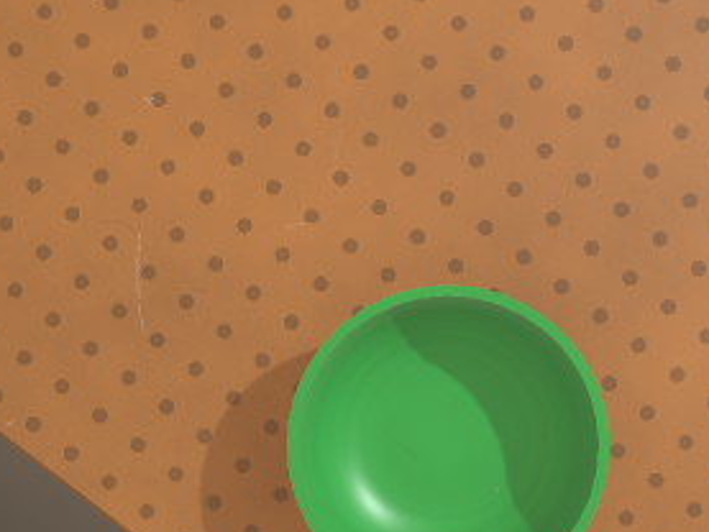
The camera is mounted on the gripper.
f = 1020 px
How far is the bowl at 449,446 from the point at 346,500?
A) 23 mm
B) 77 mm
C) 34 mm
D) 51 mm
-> C
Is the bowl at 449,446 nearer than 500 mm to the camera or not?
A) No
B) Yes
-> B
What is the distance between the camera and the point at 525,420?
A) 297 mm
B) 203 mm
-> A
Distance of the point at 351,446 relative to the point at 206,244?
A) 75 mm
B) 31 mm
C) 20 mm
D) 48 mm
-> A
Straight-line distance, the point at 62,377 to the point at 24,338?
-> 16 mm.
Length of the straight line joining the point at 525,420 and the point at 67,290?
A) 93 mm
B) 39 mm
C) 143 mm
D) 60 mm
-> C
